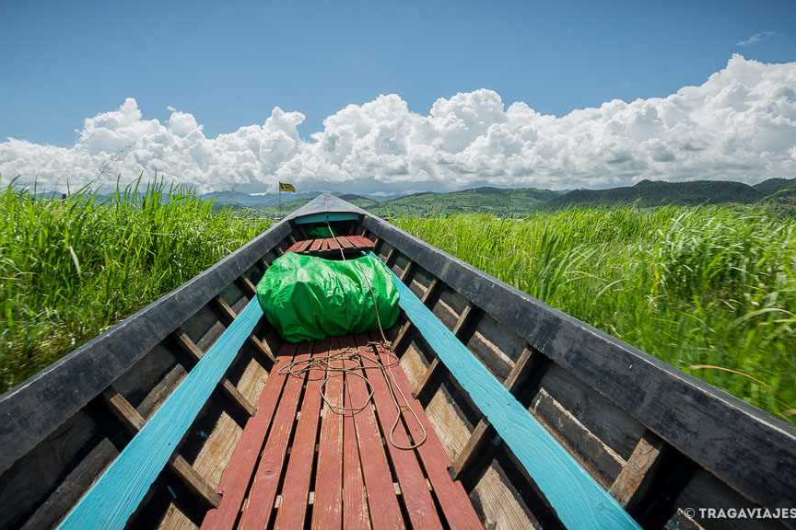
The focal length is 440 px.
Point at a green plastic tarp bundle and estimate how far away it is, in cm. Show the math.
Pixel: (327, 295)
Edge pixels: (257, 297), (399, 295)
Span in the image = √((399 − 257)² + (297 − 295)²) = 142 px
True span ≈ 72.2 cm
Depth = focal length × true span / span in the image = 440 × 72.2 / 142 = 223.7 cm
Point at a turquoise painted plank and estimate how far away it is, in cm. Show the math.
Pixel: (326, 217)
Edge pixels: (293, 220), (358, 215)
Span in the image = √((358 − 293)² + (220 − 215)²) = 65 px
True span ≈ 64.8 cm
Depth = focal length × true span / span in the image = 440 × 64.8 / 65 = 438.6 cm
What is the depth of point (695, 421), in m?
0.891
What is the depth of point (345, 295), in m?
2.236
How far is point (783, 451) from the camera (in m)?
0.778
